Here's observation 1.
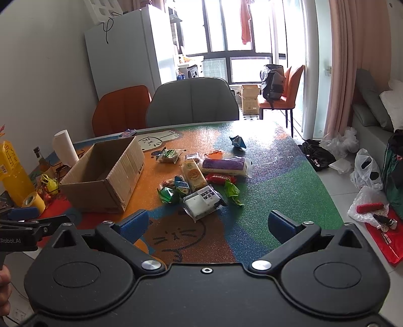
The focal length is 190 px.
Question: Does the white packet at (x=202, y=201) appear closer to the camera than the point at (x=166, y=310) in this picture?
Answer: nope

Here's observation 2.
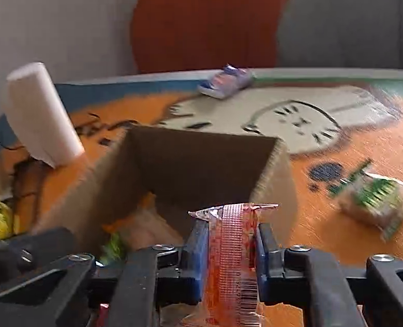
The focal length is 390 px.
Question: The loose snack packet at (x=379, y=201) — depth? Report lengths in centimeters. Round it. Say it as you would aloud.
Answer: thirty centimetres

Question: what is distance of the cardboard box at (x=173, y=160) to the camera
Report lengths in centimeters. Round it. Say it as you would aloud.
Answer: thirty-four centimetres

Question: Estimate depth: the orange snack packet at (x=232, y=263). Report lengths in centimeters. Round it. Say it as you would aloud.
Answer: thirteen centimetres

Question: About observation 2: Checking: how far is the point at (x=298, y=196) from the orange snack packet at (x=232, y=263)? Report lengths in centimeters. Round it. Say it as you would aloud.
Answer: twenty-four centimetres

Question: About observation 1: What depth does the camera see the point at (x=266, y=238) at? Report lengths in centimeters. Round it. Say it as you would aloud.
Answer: thirty centimetres

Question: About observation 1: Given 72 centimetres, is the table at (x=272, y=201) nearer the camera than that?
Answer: yep

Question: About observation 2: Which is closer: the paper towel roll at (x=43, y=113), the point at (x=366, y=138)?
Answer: the point at (x=366, y=138)

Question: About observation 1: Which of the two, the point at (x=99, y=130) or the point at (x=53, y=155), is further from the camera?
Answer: the point at (x=99, y=130)

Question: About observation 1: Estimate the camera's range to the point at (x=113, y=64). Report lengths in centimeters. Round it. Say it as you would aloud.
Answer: ninety-nine centimetres

